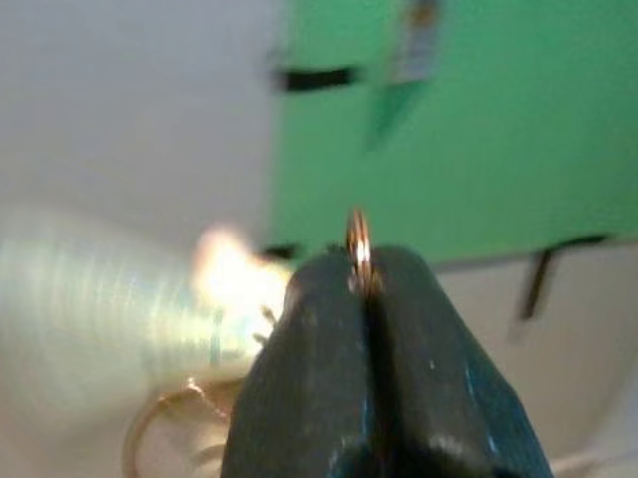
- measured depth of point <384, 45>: 41.0cm
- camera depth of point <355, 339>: 6.7cm
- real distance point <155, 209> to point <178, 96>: 8.8cm
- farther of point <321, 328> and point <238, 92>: point <238, 92>
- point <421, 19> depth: 40.8cm
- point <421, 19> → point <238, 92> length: 14.6cm
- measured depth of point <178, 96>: 38.1cm
